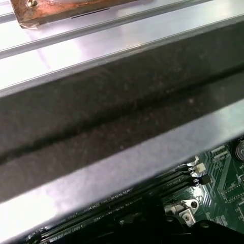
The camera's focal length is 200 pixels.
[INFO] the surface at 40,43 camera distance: 0.22 m
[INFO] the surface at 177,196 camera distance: 0.17 m
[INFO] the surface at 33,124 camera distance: 0.03 m
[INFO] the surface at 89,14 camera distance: 0.23 m
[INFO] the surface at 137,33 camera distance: 0.23 m
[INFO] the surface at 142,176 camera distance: 0.03 m
